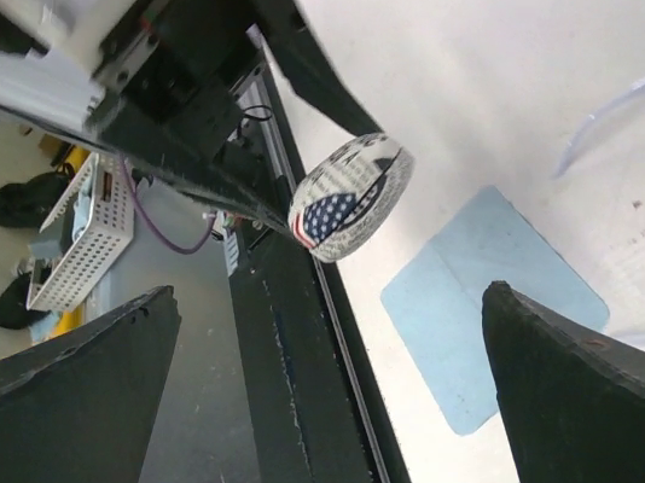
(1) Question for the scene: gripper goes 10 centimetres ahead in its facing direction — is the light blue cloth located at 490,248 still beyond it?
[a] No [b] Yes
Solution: [b] Yes
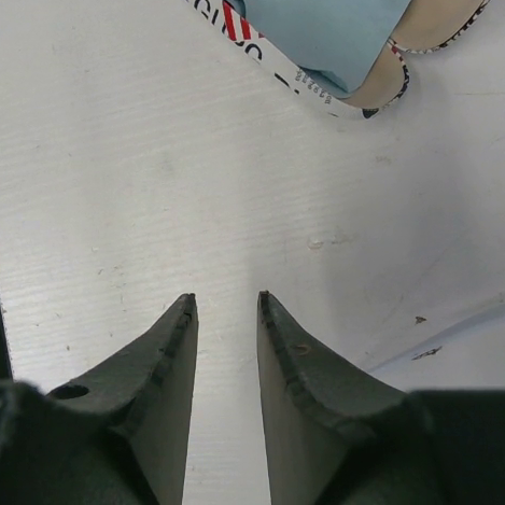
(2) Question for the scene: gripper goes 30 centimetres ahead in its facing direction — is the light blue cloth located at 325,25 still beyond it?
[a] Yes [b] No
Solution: [b] No
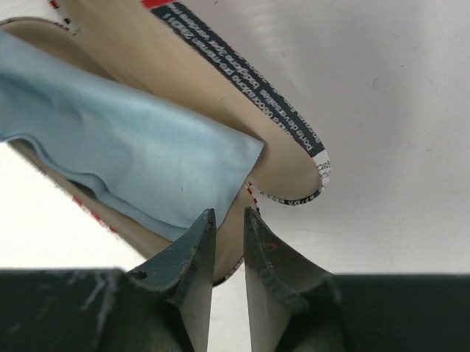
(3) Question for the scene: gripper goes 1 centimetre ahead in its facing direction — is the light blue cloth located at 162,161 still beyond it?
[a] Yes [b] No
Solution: [a] Yes
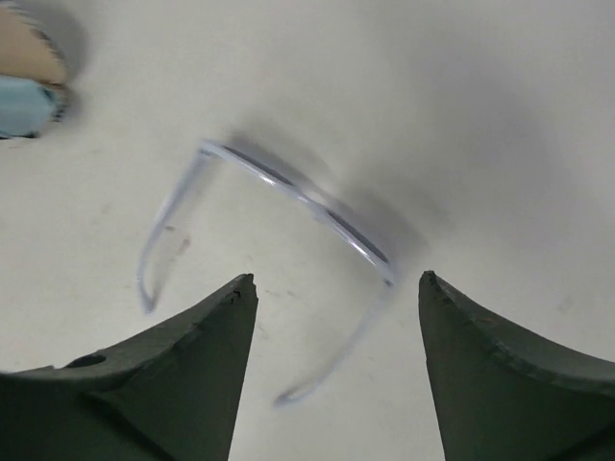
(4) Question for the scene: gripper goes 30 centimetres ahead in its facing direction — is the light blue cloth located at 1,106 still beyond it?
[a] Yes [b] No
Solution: [b] No
